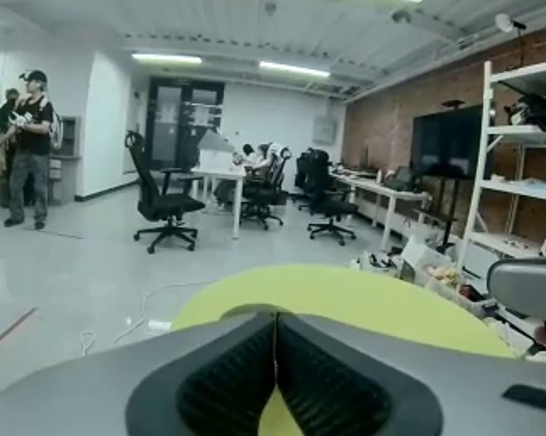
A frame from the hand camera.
Please report the distance between the lens and the table located at (360, 299). [feet] Reply in plain English. It may not be in the frame, in which case answer "unknown".
It's about 2 ft away.
For this image, determine the depth of the spot at (105, 31). [feet] Reply in plain English.
11 ft or so.
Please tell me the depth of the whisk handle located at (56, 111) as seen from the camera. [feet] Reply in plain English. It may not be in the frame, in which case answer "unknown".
unknown
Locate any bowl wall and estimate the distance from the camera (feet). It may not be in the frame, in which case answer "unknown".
unknown
